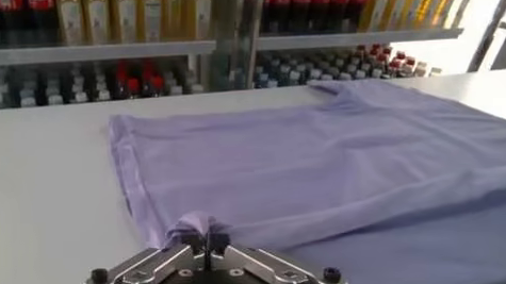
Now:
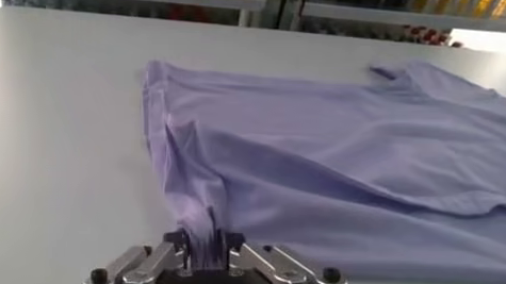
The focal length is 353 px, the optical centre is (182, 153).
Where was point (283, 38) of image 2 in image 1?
[261, 101]
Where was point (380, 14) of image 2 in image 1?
[330, 39]
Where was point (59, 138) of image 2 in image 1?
out of view
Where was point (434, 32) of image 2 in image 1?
[378, 46]
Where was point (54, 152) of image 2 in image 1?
out of view
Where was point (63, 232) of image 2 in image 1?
out of view
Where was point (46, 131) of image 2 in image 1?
out of view
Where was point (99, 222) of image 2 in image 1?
out of view
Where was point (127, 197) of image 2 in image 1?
out of view
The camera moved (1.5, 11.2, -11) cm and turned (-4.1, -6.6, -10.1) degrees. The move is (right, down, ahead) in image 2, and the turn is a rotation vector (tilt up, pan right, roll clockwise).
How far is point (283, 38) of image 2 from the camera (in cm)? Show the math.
Same point in image 1: (261, 101)
Lens distortion: small
Corrected for the turn = (261, 101) rotated by (4.1, 6.6, 10.1) degrees = (317, 92)
Shift in y = 92 - 38 = 54 px
Pixels from centre = 92 - 153 = -61 px
Depth = (focal length * move down - pixels from centre * move ahead) / shift = (353 * 11.2 - (-61) * (-11)) / 54 = (3953.6 - 671) / 54 = 3282.6 / 54 = 60.8 cm
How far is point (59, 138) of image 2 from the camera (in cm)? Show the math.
Same point in image 1: out of view, so can't triangulate
Depth ≈ 32.0 cm
